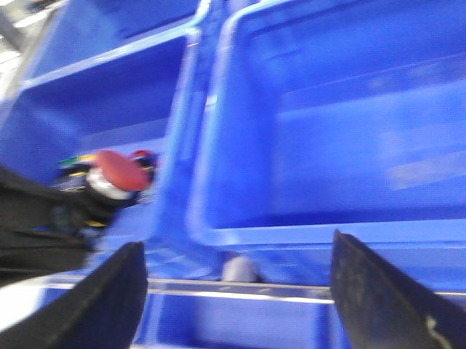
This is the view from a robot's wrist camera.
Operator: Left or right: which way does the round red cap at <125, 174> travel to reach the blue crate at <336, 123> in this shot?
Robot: Right.
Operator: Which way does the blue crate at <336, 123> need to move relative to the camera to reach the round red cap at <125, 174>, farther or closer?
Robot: Closer.
